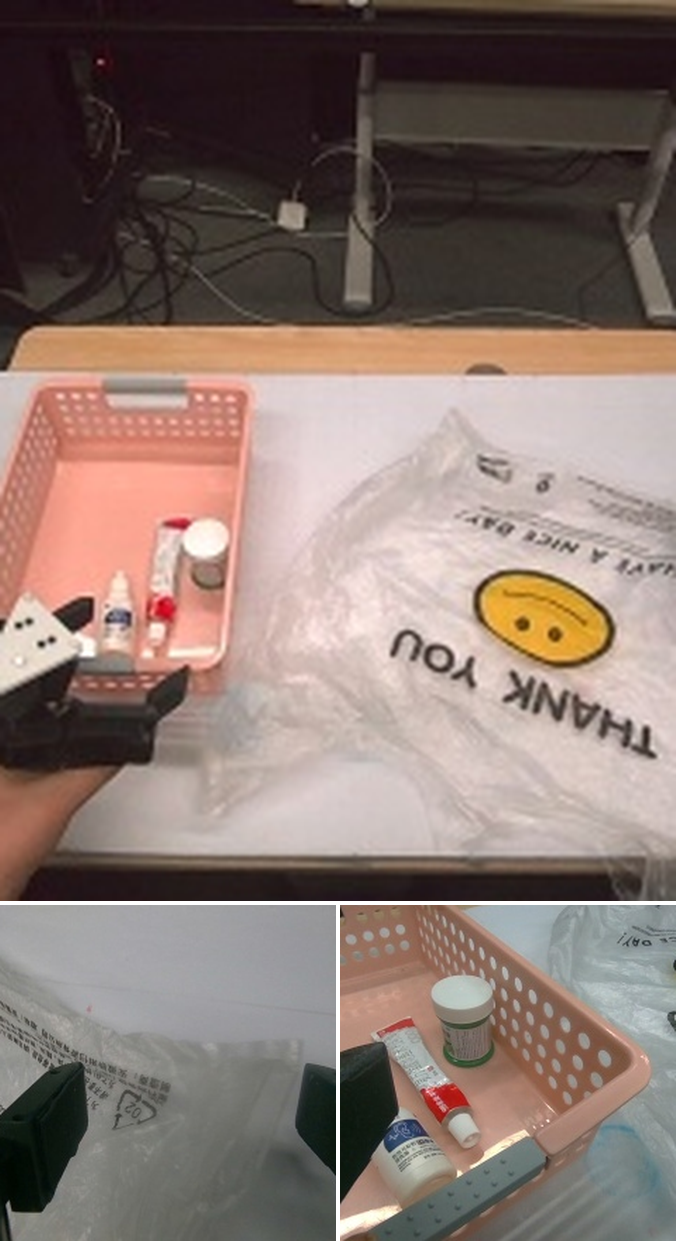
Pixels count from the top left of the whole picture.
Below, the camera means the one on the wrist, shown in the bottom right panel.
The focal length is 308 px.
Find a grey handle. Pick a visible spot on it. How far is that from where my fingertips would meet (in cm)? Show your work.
Where the fingertips would meet: pixel (546, 1058), depth ≈ 10.8 cm
Grey handle: pixel (466, 1195), depth ≈ 8.9 cm
Forward = object depth - fingertip depth = 8.9 - 10.8 = -1.9 cm
Right of the fingertips ≈ -2.4 cm
Down from the fingertips ≈ 4.0 cm
Straight-line distance = sqrt(forward^2 + right^2 + down^2) = sqrt((-1.9)^2 + (-2.4)^2 + 4.0^2) = 5.0 cm
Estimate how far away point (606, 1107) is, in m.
0.11
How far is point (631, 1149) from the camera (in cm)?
19.4
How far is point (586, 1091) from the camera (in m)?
0.17
